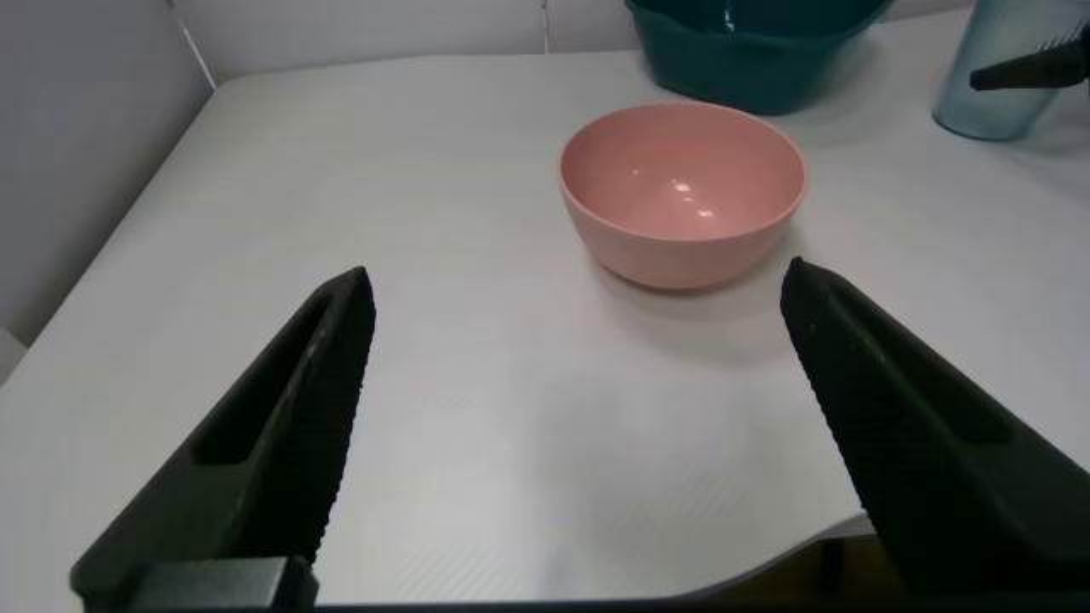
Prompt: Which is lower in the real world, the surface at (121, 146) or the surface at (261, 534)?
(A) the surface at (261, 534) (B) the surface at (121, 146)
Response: B

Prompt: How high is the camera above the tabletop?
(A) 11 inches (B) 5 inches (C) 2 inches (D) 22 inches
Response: A

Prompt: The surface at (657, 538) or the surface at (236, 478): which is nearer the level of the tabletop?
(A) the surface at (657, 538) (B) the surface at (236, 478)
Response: A

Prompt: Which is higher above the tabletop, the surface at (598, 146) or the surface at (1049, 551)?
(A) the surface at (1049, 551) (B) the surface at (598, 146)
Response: A

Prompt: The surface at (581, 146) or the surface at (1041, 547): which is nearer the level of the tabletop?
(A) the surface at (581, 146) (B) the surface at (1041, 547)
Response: A

